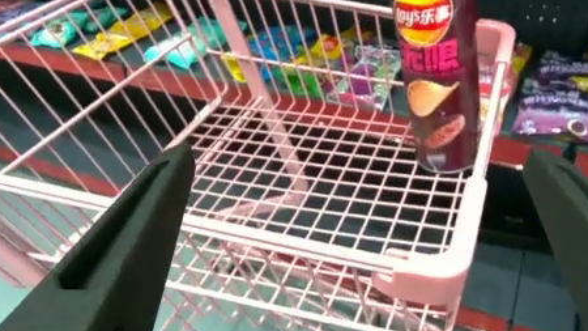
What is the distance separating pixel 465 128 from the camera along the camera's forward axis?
38.0 centimetres

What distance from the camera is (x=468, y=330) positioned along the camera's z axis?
2.628 feet

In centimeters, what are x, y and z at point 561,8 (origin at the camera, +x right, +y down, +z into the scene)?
(46.7, -27.4, 71.0)

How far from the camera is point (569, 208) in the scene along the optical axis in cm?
10.0

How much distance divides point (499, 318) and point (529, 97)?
43.7cm

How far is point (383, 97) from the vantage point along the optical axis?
0.680m

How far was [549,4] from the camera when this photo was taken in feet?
2.346

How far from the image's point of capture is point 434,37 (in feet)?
1.083

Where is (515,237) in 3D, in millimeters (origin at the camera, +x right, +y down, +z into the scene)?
(483, 158, 880)

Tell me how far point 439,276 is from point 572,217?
0.122 meters

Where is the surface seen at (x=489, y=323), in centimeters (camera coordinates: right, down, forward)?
(38.5, 31.3, 79.3)

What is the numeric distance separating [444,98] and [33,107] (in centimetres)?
170.8

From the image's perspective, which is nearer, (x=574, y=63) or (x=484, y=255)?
(x=574, y=63)

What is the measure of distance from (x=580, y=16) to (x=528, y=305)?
547mm

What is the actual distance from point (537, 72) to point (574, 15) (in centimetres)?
13.6

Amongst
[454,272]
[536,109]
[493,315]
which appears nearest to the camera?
[454,272]

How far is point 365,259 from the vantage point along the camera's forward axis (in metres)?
0.223

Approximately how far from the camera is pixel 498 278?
0.846 m

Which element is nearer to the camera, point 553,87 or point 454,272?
point 454,272

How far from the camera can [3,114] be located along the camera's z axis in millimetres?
1695

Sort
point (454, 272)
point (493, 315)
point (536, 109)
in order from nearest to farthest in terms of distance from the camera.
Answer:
1. point (454, 272)
2. point (536, 109)
3. point (493, 315)
